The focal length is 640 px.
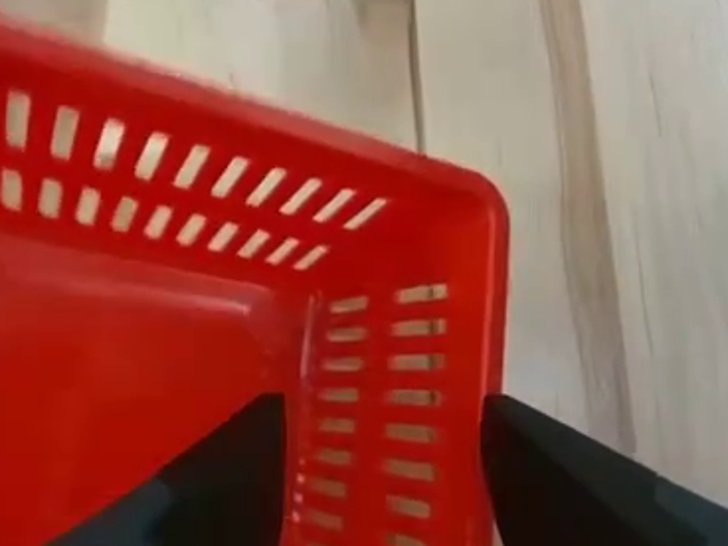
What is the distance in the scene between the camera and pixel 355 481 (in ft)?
0.435

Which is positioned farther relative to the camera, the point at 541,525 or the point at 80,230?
the point at 80,230

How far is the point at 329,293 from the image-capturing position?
154 mm

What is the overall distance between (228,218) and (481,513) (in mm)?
73

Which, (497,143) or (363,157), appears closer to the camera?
(363,157)

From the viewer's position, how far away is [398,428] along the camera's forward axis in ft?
0.408

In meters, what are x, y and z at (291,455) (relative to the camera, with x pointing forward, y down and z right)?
(0.151, 0.044, -0.017)

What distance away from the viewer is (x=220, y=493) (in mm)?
68

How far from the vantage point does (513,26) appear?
176 millimetres

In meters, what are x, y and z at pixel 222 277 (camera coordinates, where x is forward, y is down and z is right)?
(0.151, 0.001, -0.034)

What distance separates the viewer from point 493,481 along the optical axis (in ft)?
0.324

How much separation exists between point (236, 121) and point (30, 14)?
0.404 ft

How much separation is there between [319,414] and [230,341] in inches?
1.07

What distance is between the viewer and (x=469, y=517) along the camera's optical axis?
0.341 feet

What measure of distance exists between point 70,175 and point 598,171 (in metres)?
0.123

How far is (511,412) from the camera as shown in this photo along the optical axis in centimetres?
9.6

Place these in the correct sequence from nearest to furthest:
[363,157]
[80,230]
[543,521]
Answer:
[543,521] → [363,157] → [80,230]
